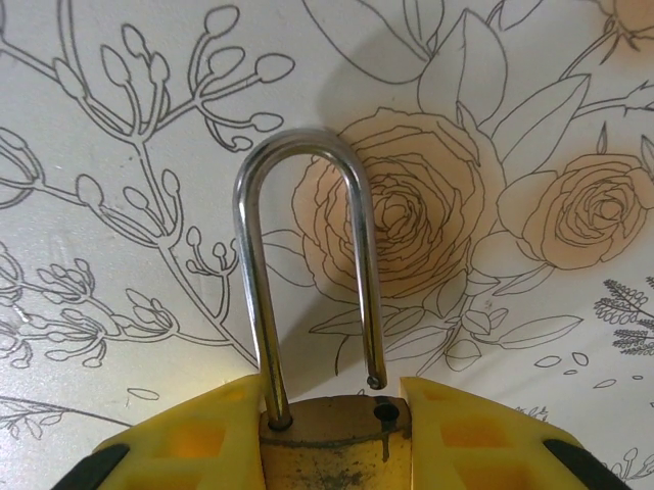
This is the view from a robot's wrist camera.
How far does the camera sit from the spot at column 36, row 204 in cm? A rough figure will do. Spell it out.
seven centimetres
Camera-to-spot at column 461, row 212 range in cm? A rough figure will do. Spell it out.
eight centimetres
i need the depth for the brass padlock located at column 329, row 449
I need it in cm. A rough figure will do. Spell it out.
seven centimetres
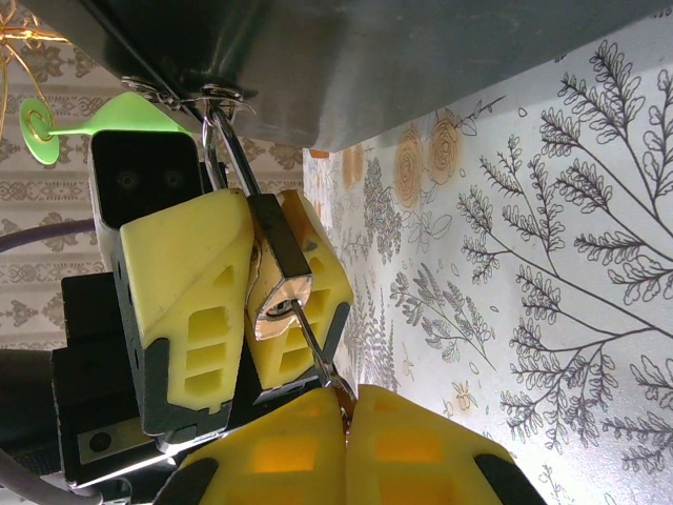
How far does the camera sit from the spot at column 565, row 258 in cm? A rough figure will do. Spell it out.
ten centimetres
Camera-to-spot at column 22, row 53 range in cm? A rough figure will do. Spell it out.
sixty-seven centimetres
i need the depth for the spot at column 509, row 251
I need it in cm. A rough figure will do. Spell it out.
twelve centimetres
